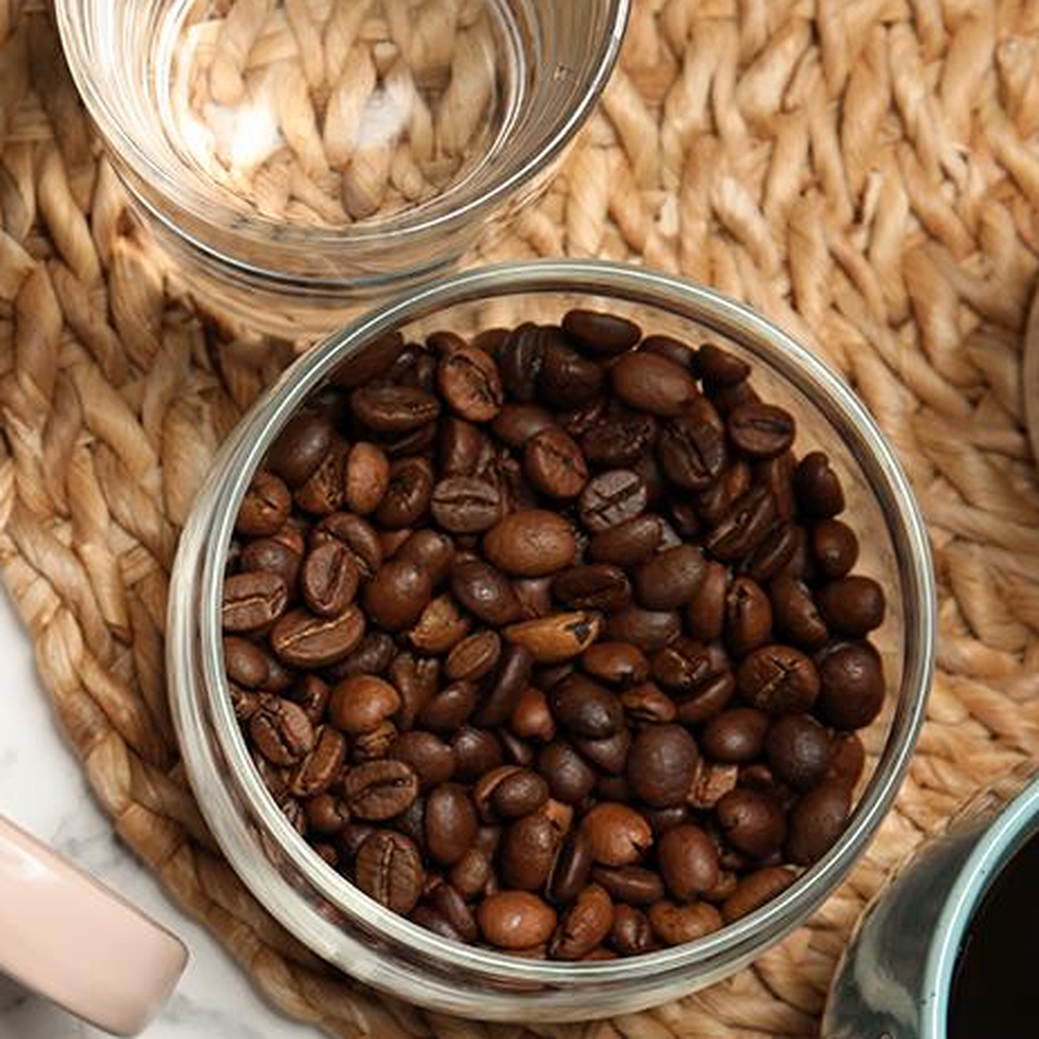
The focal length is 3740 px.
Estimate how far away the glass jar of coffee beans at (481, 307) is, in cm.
52.8
